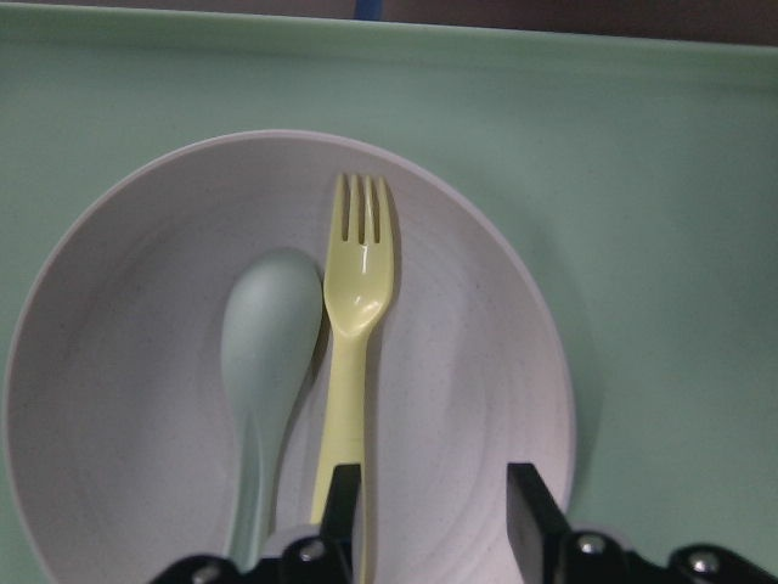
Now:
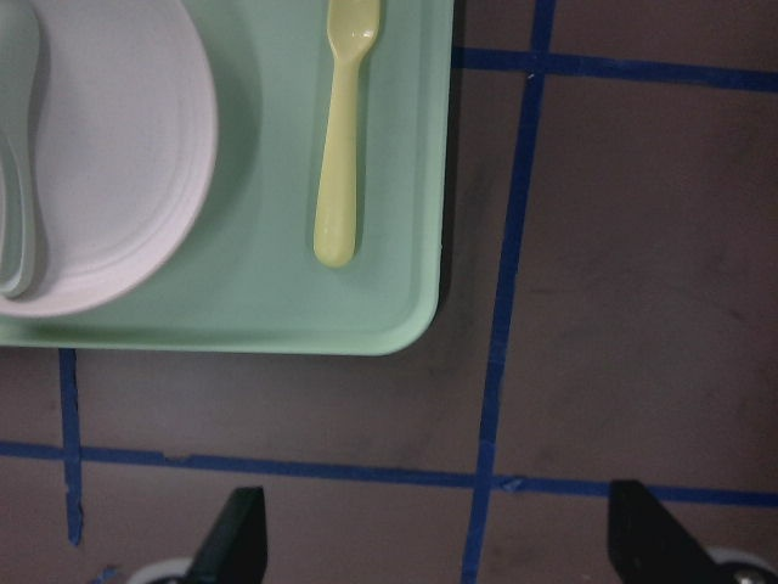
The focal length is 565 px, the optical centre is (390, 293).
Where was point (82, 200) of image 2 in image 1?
hidden
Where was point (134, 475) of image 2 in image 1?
out of view
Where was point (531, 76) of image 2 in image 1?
out of view
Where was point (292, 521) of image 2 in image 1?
out of view
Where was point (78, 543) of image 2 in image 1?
out of view
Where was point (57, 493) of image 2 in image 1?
out of view
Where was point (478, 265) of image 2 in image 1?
out of view
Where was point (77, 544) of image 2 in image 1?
out of view
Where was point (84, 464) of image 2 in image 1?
out of view
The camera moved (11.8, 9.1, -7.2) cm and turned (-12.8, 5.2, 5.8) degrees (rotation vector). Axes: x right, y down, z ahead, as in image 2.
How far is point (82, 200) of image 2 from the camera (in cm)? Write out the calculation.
In image 1: hidden, so can't triangulate
Depth by eye ≈ 29.0 cm
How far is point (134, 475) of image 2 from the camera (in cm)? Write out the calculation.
In image 1: out of view, so can't triangulate
Depth by eye ≈ 33.3 cm
